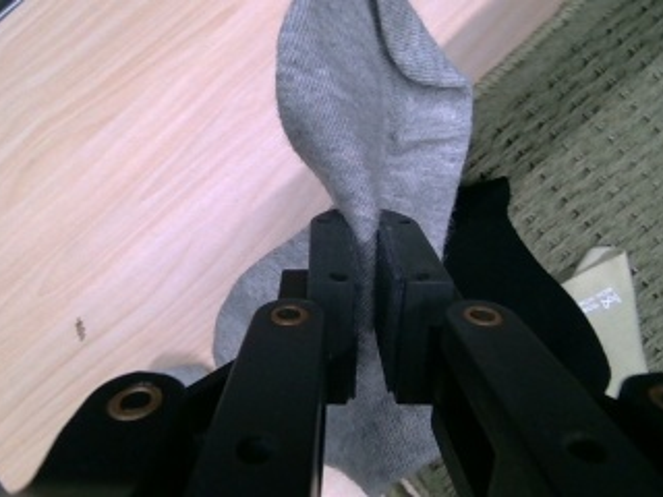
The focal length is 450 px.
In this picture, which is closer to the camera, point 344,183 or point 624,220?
point 344,183

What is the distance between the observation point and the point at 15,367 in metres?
0.315

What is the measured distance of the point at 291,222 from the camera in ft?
1.017

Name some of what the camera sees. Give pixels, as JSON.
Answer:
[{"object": "grey sock", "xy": [378, 114]}]

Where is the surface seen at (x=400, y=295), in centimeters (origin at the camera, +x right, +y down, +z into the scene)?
(1.3, 0.9, 8.4)

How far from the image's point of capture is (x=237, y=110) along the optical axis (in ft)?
1.042

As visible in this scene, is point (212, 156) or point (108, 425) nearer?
point (108, 425)

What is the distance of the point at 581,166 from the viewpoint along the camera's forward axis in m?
0.294

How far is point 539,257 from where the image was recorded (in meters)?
0.291

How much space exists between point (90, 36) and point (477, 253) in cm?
31.5

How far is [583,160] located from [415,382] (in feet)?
0.880

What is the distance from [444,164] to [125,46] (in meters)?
0.283

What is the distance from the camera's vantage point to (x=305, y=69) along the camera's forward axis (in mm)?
106

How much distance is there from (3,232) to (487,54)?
1.203ft

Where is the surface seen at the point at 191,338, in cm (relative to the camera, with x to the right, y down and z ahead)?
(-9.6, 6.2, 30.9)

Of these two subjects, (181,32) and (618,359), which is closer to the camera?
(618,359)

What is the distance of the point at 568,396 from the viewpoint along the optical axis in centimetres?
5.9

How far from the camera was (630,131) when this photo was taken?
11.57 inches
